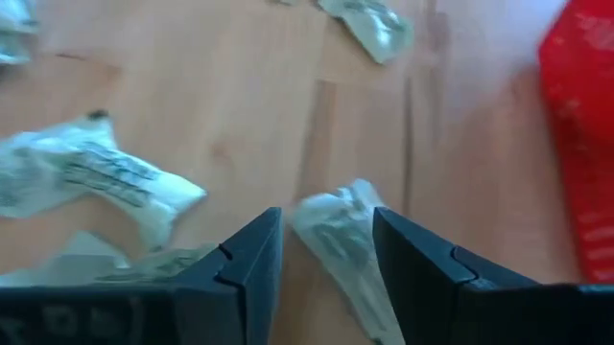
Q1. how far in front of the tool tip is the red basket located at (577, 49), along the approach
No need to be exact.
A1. The red basket located at (577, 49) is 5 centimeters ahead.

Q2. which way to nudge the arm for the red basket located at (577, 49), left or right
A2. Right, that's it.

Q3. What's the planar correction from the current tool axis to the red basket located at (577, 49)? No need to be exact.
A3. Aligning the claw with the red basket located at (577, 49) in the end effector's frame takes 11 centimeters to the right and 6 centimeters up.

